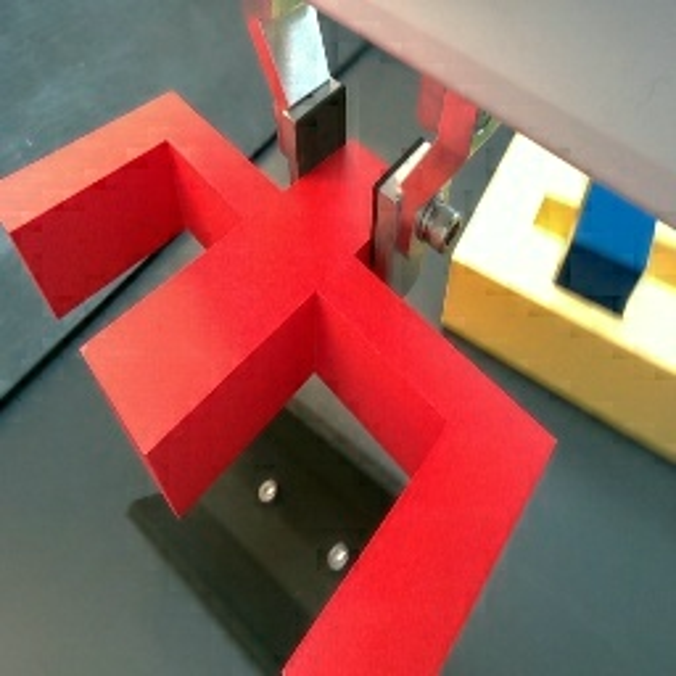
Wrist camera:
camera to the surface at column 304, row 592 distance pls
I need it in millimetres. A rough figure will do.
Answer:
Depth: 219mm.
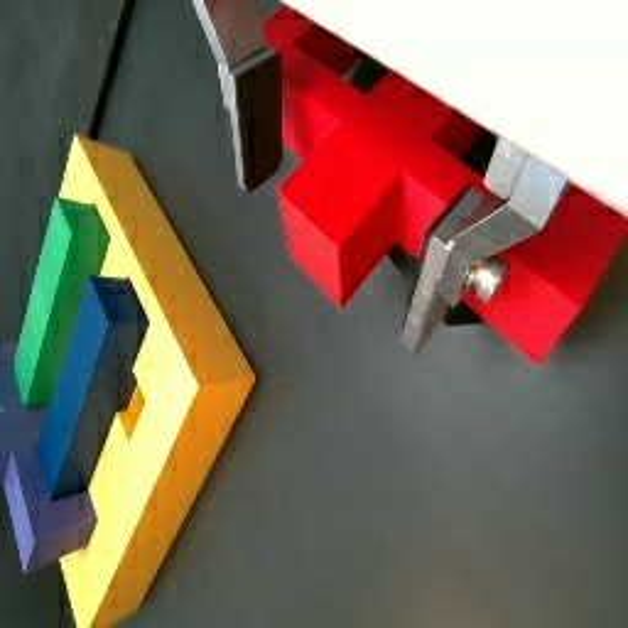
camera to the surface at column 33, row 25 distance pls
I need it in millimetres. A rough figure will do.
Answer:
Depth: 372mm.
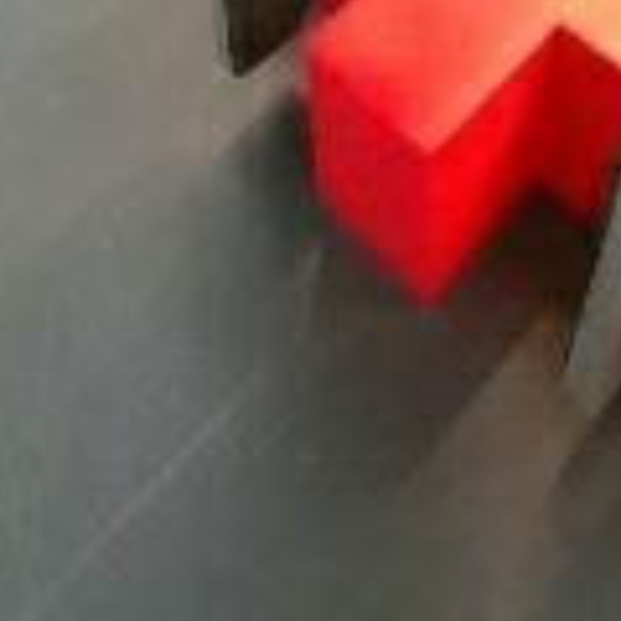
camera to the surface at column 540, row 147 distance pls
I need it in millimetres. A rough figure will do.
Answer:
Depth: 155mm.
